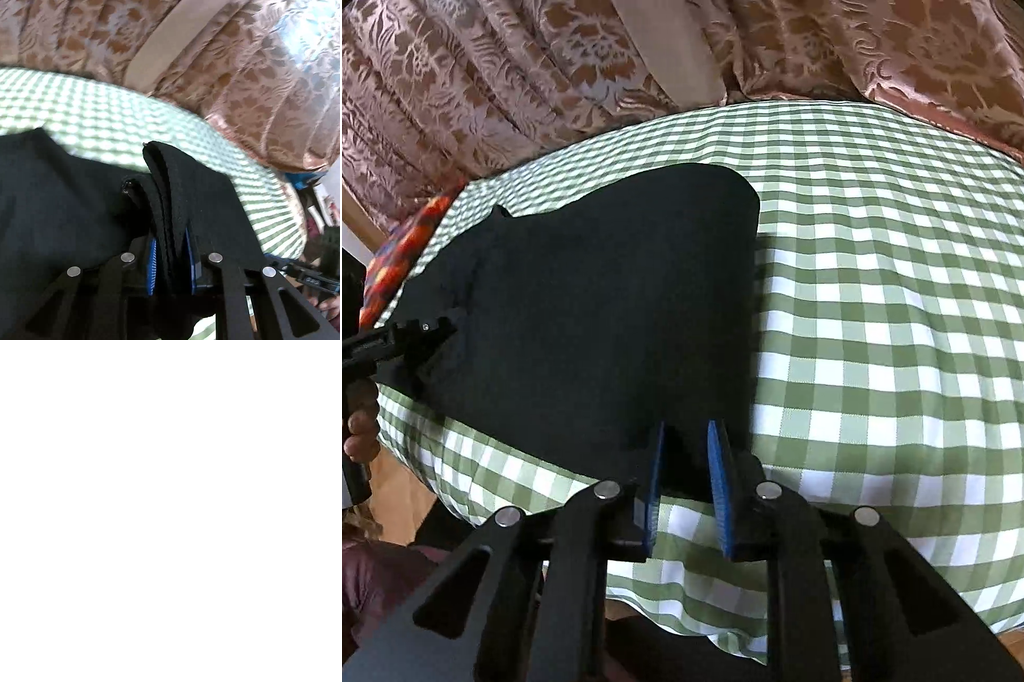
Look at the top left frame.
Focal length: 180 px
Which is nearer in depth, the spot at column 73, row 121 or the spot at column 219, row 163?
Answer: The spot at column 73, row 121
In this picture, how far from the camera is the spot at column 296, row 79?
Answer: 41.6 centimetres
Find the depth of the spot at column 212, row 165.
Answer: 44.4 centimetres
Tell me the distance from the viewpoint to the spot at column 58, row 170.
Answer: 16.6 centimetres
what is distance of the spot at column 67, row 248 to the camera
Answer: 13.2 centimetres
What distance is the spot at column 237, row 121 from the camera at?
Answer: 58.9 centimetres
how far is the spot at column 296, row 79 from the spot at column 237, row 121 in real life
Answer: 28.2 centimetres
